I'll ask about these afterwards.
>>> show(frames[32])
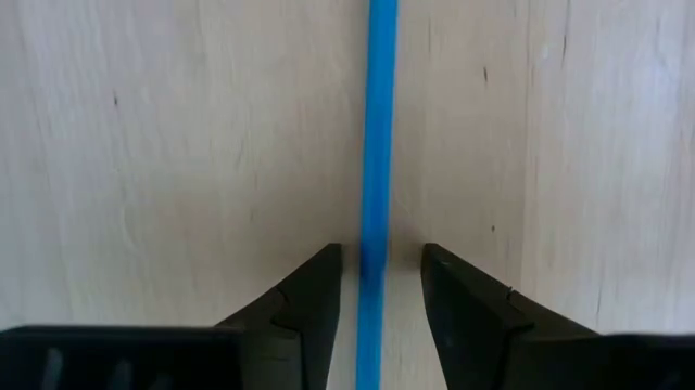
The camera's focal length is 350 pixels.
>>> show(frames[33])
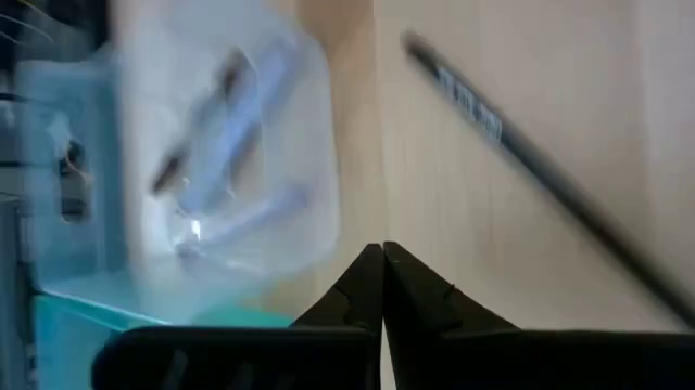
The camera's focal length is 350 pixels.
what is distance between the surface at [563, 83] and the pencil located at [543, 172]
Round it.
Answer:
roughly 0.03 m
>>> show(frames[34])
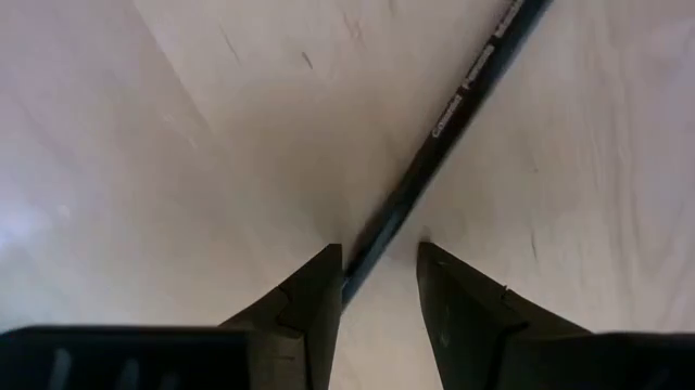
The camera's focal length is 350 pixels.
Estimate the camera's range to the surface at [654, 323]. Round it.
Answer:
roughly 0.10 m
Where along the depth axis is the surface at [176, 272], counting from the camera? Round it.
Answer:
roughly 0.11 m
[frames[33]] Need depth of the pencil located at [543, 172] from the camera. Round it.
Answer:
roughly 0.11 m
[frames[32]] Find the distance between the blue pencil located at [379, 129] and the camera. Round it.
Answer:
roughly 0.10 m
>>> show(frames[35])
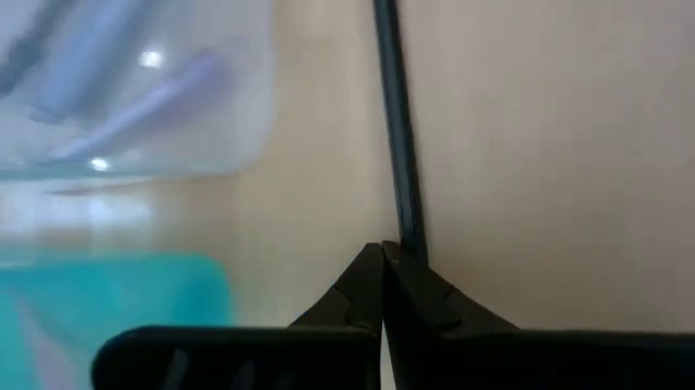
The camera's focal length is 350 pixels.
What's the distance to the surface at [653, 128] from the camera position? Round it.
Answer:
roughly 0.07 m
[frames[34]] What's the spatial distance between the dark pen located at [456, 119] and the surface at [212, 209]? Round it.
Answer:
roughly 0.07 m
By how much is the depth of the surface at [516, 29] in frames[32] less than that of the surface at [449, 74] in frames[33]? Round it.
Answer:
0.04 m
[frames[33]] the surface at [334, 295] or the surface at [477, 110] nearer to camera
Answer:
the surface at [334, 295]
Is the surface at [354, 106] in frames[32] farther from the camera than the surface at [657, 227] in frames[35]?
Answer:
yes
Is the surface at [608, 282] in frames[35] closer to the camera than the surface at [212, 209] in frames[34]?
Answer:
yes
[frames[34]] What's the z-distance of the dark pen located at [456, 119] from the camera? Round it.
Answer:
roughly 0.08 m
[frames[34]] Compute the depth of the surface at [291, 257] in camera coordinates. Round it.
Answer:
roughly 0.11 m
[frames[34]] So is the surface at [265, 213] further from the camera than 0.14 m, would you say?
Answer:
no
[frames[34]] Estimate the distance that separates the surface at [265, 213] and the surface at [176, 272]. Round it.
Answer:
roughly 0.04 m
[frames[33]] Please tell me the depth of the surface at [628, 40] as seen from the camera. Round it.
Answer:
roughly 0.10 m
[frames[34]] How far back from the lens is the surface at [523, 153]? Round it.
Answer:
roughly 0.08 m
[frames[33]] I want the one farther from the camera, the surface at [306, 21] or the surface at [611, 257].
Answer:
the surface at [306, 21]
